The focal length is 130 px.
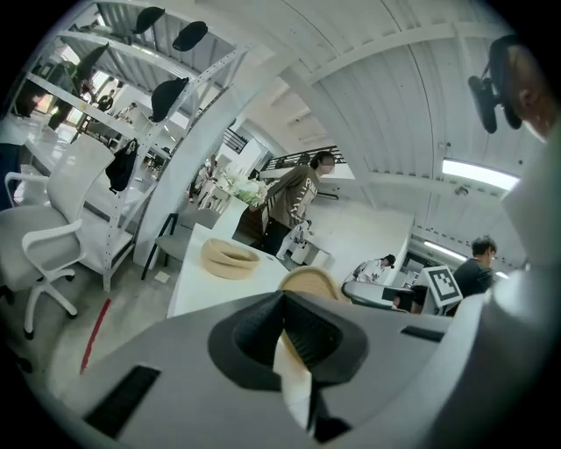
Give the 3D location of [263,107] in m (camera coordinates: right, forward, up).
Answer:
(-0.768, 4.703, 5.290)

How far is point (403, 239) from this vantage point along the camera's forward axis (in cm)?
232.0

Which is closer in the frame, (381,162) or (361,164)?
(381,162)

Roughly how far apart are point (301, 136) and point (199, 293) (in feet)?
23.395

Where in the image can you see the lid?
(309, 283)

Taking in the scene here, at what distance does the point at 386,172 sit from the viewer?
199.0 centimetres

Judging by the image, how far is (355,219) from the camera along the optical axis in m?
3.321

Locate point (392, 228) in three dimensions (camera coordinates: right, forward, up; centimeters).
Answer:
(263.6, 258.2, -6.1)

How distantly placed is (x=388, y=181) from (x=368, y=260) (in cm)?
177.8

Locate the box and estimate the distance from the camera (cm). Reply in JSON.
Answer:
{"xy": [230, 259], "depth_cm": 37.0}

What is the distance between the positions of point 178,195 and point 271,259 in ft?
3.007

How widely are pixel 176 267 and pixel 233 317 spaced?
169.0 cm

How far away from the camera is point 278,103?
14.950 ft

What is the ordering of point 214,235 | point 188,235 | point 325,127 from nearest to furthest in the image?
point 214,235 → point 188,235 → point 325,127

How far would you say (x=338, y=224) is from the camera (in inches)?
142.43

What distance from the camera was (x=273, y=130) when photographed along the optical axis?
5.445 metres

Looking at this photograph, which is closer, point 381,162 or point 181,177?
point 181,177

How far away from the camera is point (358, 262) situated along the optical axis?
2.863 m

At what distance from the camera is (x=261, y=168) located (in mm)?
6342
